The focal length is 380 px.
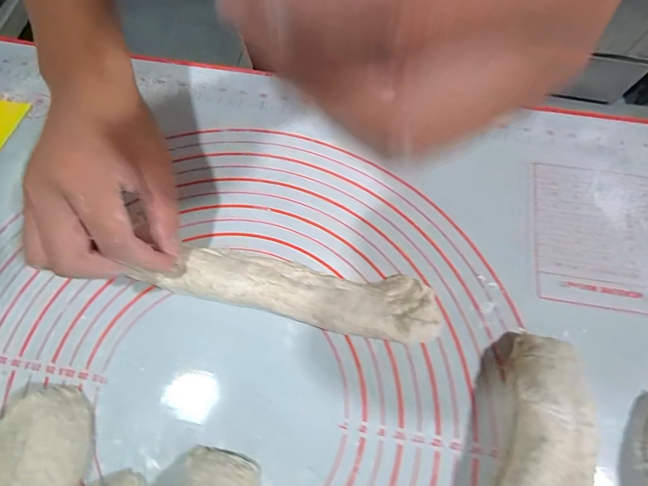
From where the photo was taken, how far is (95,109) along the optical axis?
206 mm

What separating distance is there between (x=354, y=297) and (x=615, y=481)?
8.08 inches

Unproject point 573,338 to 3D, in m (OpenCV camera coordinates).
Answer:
(0.180, 0.069, 0.289)

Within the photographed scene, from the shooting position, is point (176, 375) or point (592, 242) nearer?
point (176, 375)

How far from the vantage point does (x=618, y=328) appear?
0.971 ft

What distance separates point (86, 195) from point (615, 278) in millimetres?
371

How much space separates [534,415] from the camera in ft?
0.785

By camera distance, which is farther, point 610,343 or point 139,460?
point 610,343

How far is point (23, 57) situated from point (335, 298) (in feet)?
1.279

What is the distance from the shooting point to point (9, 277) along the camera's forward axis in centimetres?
27.4

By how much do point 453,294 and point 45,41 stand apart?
0.332 metres

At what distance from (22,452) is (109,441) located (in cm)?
4.9

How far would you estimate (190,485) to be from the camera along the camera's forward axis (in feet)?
0.715

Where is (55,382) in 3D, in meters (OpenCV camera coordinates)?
(-0.191, 0.099, 0.253)

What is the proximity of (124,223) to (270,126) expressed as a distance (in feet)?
0.574

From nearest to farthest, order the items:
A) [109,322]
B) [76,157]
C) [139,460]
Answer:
1. [76,157]
2. [139,460]
3. [109,322]

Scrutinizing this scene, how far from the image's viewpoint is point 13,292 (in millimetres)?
271

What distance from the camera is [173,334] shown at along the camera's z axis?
0.272 meters

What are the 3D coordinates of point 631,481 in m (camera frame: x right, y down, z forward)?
(0.201, 0.157, 0.265)

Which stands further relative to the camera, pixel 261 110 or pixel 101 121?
pixel 261 110

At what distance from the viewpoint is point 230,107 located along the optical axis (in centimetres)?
34.5

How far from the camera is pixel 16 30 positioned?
3.916 ft

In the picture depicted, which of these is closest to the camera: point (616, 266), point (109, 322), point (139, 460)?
point (139, 460)
